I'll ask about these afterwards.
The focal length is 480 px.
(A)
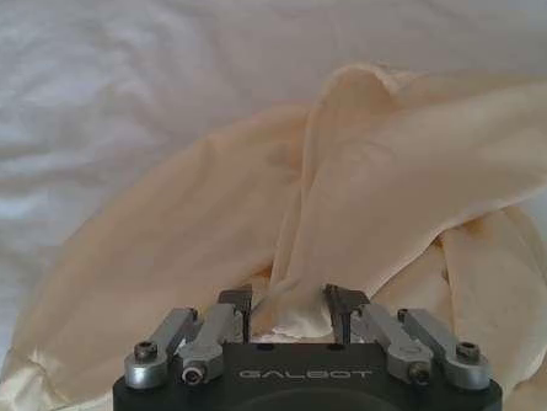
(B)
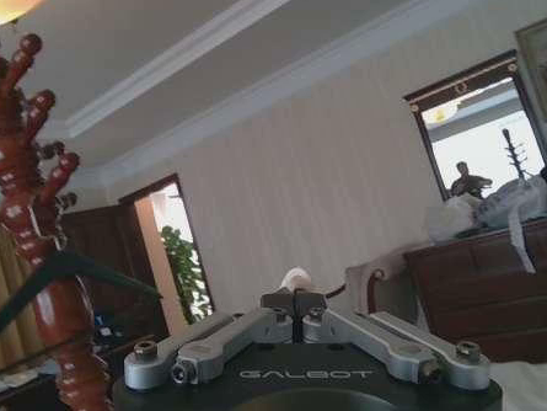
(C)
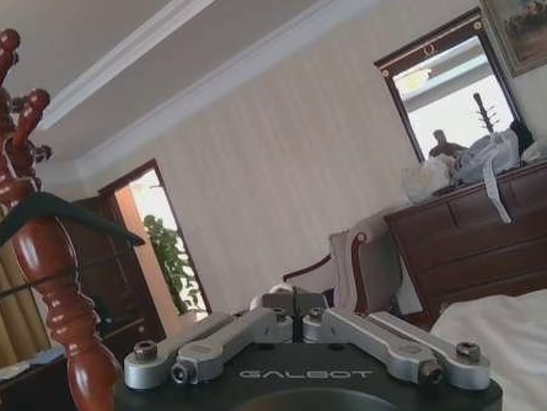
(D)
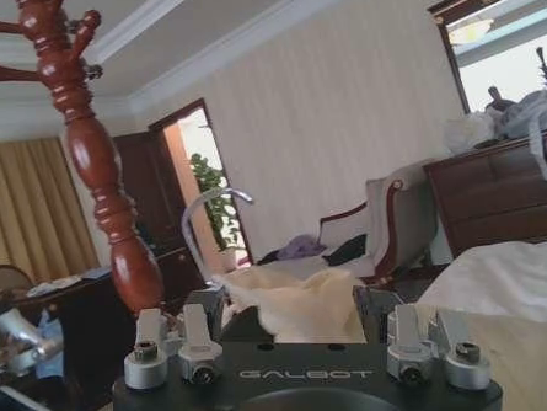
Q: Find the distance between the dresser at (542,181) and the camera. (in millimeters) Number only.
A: 2740
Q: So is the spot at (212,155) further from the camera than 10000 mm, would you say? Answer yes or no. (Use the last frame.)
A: no
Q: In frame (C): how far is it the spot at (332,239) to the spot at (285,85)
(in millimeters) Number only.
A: 1427
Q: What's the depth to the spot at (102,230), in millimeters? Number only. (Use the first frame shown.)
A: 316
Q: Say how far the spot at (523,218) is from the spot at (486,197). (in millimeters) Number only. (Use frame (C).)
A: 224
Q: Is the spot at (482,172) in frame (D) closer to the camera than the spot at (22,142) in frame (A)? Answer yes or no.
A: no
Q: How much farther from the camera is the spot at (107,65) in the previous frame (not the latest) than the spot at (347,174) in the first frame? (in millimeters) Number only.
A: 3158
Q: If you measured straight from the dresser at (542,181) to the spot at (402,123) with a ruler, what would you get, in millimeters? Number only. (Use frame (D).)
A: 1181
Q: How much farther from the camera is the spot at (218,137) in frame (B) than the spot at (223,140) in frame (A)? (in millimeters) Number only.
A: 4104
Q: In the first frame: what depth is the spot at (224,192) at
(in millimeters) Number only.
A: 322
